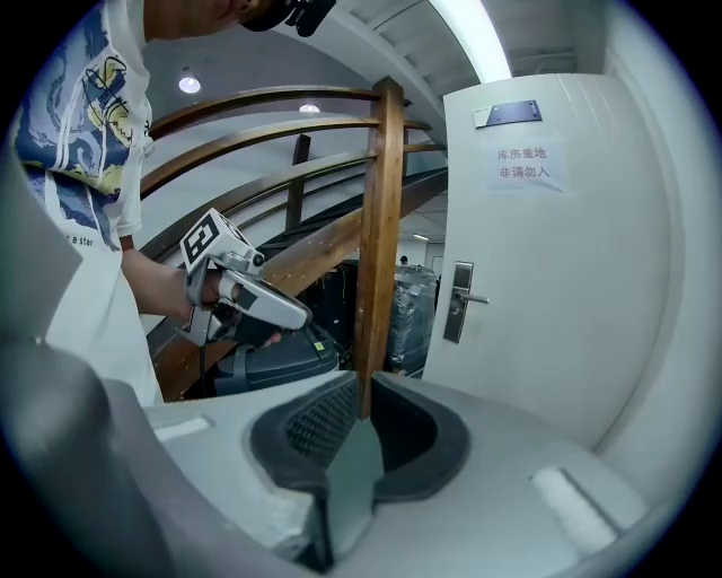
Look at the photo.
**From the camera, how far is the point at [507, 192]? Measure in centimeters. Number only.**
43.6

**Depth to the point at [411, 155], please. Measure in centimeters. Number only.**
275.6

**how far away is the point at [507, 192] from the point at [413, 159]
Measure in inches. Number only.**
125.4

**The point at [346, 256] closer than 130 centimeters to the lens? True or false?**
True

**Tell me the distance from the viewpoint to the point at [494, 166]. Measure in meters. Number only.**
0.448

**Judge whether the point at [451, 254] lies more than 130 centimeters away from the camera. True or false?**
False

